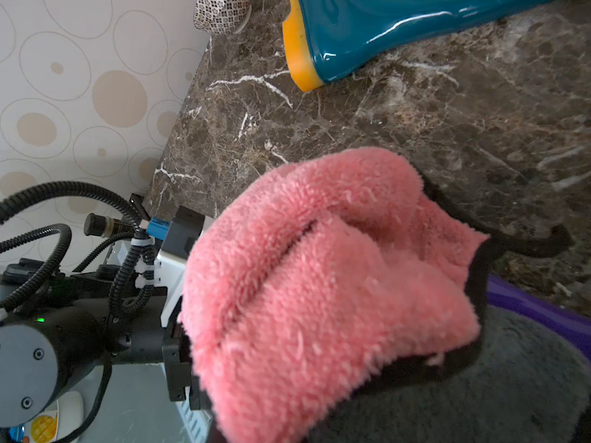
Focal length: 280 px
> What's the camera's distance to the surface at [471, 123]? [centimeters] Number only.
24.8
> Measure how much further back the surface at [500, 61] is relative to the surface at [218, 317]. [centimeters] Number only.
17.9
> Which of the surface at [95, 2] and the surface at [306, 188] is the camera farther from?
surface at [95, 2]
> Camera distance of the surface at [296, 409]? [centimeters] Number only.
6.1
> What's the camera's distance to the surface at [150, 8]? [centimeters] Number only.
49.1
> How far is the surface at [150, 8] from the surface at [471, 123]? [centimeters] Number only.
57.9
